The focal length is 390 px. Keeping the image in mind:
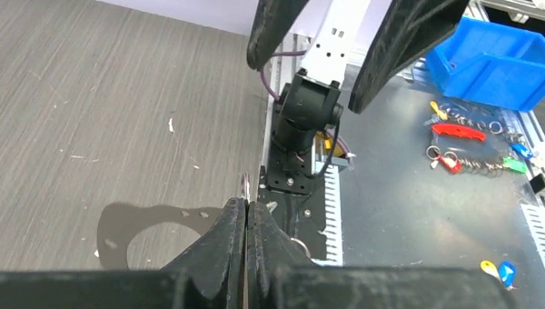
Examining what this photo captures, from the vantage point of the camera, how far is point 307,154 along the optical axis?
640 millimetres

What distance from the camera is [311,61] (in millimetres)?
528

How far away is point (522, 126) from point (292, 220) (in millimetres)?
590

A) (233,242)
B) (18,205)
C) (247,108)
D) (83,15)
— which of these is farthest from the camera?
(83,15)

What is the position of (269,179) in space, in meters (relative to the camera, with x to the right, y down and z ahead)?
(-0.006, 0.038, 0.596)

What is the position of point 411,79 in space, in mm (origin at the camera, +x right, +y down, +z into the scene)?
(298, -162, 866)

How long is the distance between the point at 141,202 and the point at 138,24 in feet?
1.345

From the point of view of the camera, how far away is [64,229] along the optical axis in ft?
1.572

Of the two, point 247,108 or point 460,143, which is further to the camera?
point 460,143

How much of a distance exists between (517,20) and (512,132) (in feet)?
1.951

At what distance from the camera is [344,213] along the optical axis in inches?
23.68

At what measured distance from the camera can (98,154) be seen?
559mm

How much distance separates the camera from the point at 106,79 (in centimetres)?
65.3

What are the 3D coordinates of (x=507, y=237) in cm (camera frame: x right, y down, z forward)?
(37.9, 13.5, 65.2)

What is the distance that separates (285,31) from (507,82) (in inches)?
30.59

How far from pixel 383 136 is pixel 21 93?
61.6 cm

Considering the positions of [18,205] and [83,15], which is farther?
[83,15]

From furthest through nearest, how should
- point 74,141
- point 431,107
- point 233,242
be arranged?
point 431,107
point 74,141
point 233,242

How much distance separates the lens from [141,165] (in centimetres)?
56.4

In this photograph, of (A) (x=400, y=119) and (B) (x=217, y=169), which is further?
(A) (x=400, y=119)

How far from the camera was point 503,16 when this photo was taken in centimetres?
124.4

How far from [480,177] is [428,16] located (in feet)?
2.081

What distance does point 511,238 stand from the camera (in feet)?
2.147
